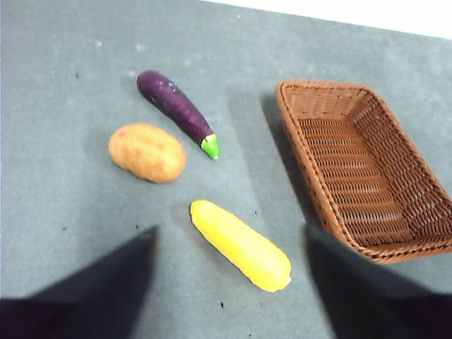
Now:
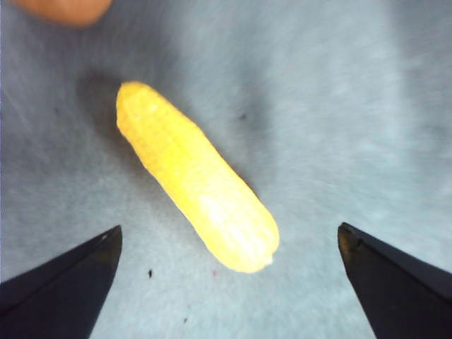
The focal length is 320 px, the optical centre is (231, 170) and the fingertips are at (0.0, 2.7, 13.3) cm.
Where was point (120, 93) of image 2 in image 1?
[192, 205]
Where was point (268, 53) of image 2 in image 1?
[261, 180]
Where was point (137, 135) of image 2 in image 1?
[203, 221]
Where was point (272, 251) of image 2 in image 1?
[288, 272]
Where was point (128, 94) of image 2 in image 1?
[196, 204]
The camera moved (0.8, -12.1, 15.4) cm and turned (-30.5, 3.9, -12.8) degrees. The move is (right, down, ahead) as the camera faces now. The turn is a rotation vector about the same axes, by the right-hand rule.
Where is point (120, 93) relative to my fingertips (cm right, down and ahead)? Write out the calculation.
In image 1: (192, 205)
Lens distortion: small
Without the rotation = (192, 205) rotated by (30.5, -3.9, 12.8) degrees = (178, 13)
Shift in y = 13 - 93 = -80 px
Pixels from centre = 13 - 170 = -157 px
Depth = (focal length · move down - pixels from centre · move ahead) / shift = (320 · (-12.1) - (-157) · 15.4) / (-80) = (-3872 - (-2417.8)) / (-80) = -1454.2 / (-80) = 18.2 cm
Right of the camera = (x - centre x) · depth / focal length = (120 - 231) · 18.2 / 320 = -6.3 cm
Down from the camera = (y - centre y) · depth / focal length = (93 - 170) · 18.2 / 320 = -4.4 cm
From the fingertips = (right, down, depth) - fingertips = (-6.3, -4.4, 18.2) - (0.0, 2.7, 13.3) = (-6.3, -7.1, 4.9) cm
Is that point where the fingertips would close? no
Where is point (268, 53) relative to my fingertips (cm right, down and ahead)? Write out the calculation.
In image 1: (261, 180)
Lens distortion: small
Without the rotation = (261, 180) rotated by (30.5, -3.9, 12.8) degrees = (259, 2)
Shift in y = 2 - 53 = -51 px
Pixels from centre = 2 - 170 = -168 px
Depth = (focal length · move down - pixels from centre · move ahead) / shift = (320 · (-12.1) - (-168) · 15.4) / (-51) = (-3872 - (-2587.2)) / (-51) = -1284.8 / (-51) = 25.2 cm
Right of the camera = (x - centre x) · depth / focal length = (268 - 231) · 25.2 / 320 = 2.9 cm
Down from the camera = (y - centre y) · depth / focal length = (53 - 170) · 25.2 / 320 = -9.2 cm
From the fingertips = (right, down, depth) - fingertips = (2.9, -9.2, 25.2) - (0.0, 2.7, 13.3) = (2.9, -11.9, 11.9) cm
Is that point where the fingertips would close? no
